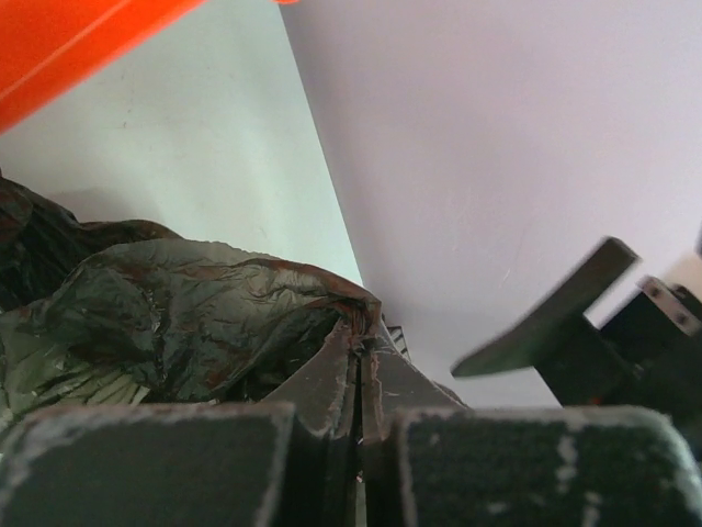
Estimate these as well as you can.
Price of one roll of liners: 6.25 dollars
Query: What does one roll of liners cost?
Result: One roll of liners costs 6.25 dollars.
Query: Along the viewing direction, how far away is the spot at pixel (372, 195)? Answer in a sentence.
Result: I'd say 35.4 inches.
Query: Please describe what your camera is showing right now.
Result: My gripper's dark, worn jaws are at the bottom of the view, with their tips at a crumpled piece of thin, dark, shiny plastic. Behind it are pale, plain surfaces, with something bright orange at the top left. A blurry dark mechanical part is on the right.
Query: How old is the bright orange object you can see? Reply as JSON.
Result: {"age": null, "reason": "The photo doesn't show how old the orange object is."}
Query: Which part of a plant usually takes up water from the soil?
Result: The roots
